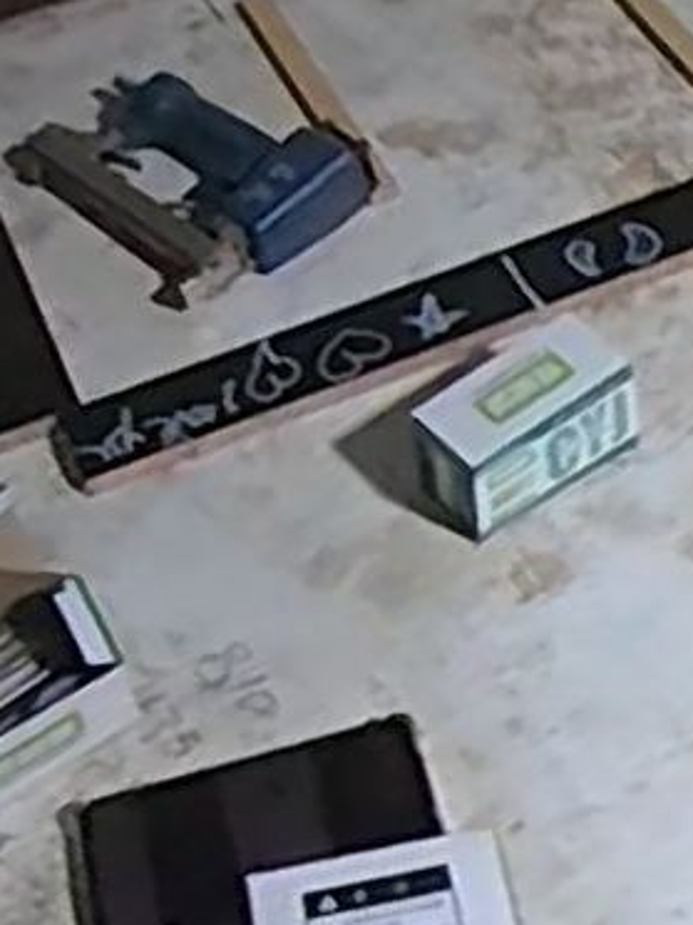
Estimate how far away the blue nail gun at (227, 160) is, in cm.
108.9
